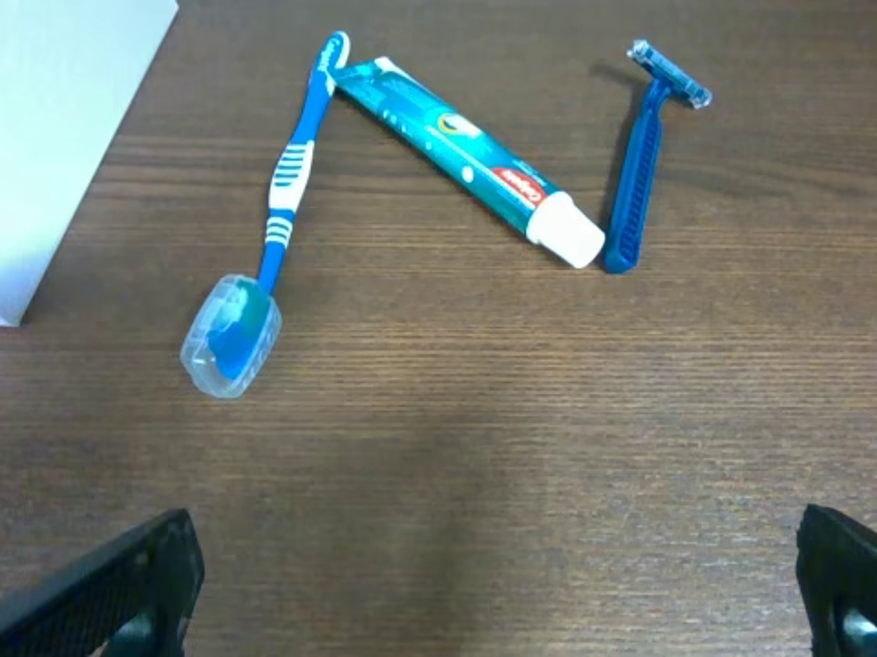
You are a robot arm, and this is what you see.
40 cm forward along the gripper axis — would that still leave it short of the blue razor @ (675, 83)?
no

Would the jaws have to travel up or down in the wrist-cam image to be aimed directly at the blue razor @ (675, 83)?
up

Which direction, left or right, aligns the end effector with the blue razor @ (675, 83)?
right

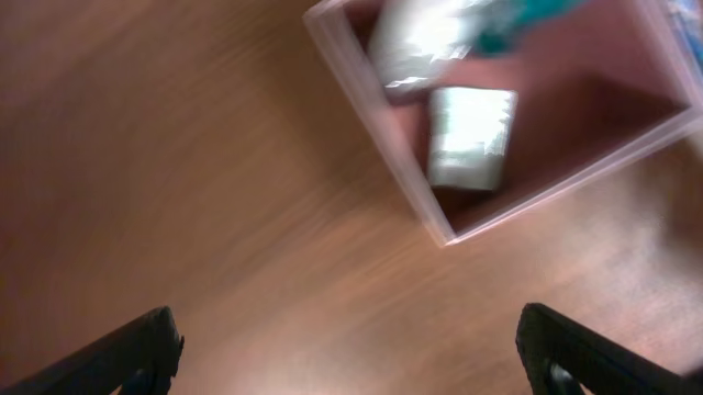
47 cm forward along the gripper axis — would that still leave it short of the box @ (599, 71)?
no

Would the jaws have to travel up or down in the wrist-cam image to be aimed directly at the box @ (599, 71)?
up

Which direction, left or right, aligns the end effector with the box @ (599, 71)?
right

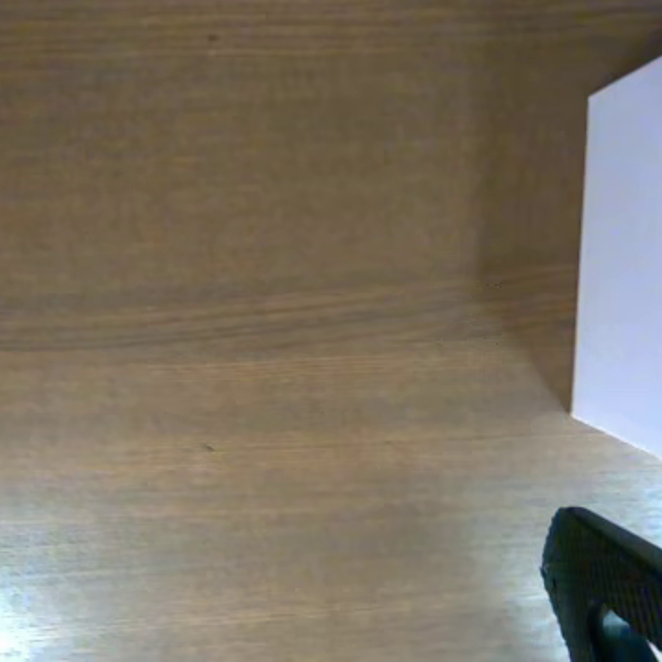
20 cm forward along the gripper axis — would that still leave it short of the box @ (648, 109)?
yes

Would the jaws have to travel up or down in the wrist-cam image to be aimed directly at the box @ (648, 109)?
up

Which direction, left or right, aligns the end effector with the box @ (648, 109)?
right

